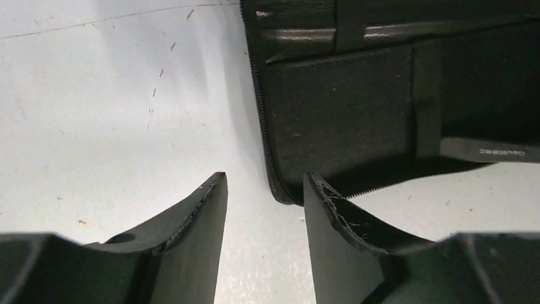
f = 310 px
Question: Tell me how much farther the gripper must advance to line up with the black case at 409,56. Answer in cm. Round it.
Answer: roughly 8 cm

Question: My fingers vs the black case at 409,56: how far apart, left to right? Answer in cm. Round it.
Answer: right: 9 cm

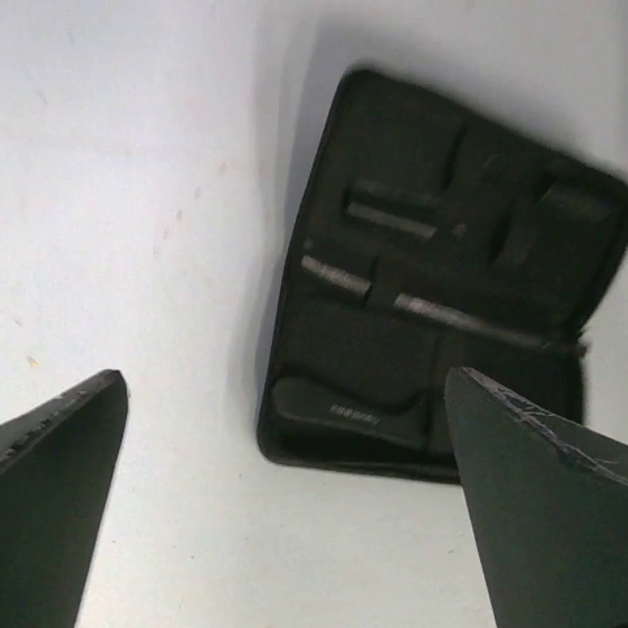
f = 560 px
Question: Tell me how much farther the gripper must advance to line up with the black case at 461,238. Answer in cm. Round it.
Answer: roughly 16 cm

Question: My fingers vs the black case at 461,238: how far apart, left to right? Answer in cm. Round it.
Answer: right: 10 cm

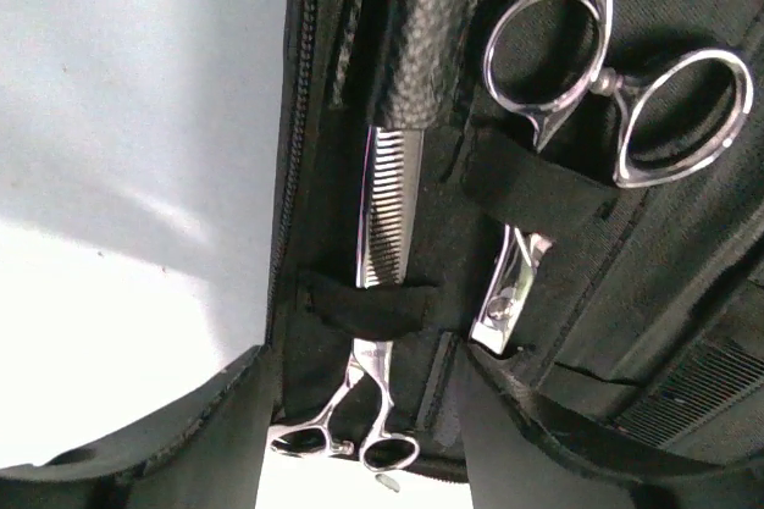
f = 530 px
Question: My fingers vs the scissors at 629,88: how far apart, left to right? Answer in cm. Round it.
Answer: right: 5 cm

